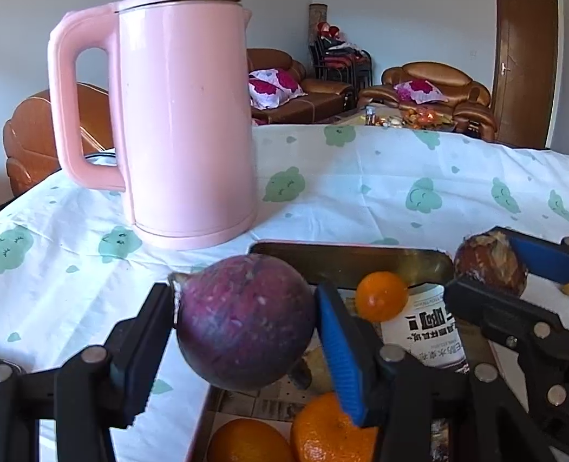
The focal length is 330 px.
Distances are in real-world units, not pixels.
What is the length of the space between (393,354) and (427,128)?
7.157ft

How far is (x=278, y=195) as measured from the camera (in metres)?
0.386

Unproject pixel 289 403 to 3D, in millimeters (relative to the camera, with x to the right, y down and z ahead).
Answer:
(5, 98, 170)

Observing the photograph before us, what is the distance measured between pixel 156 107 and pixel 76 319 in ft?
0.588

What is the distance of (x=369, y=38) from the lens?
3.774 m

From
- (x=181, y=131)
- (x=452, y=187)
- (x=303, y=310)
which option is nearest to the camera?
(x=303, y=310)

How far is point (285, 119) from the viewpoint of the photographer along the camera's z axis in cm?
241.0

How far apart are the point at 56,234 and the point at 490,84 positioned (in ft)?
14.758

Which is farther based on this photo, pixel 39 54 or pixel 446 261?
pixel 39 54

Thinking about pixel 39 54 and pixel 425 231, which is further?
pixel 39 54

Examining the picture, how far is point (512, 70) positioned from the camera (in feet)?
9.900

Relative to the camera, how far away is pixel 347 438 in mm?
122

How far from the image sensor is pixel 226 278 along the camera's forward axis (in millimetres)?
104

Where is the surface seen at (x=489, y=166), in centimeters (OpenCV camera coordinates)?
(30.7, -8.8, 41.7)

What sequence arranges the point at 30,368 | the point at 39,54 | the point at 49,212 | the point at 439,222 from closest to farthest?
1. the point at 30,368
2. the point at 49,212
3. the point at 439,222
4. the point at 39,54

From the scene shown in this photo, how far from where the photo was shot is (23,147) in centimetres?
125.4

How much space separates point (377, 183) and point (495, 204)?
17.5cm

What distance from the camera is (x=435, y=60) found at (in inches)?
137.40

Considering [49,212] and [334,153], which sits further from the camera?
[334,153]

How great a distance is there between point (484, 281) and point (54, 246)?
0.338 meters

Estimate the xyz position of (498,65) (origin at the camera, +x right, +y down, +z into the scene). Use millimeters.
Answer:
(2736, -1936, 3093)

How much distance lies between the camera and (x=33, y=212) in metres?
0.279

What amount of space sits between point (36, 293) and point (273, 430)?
22.6 cm
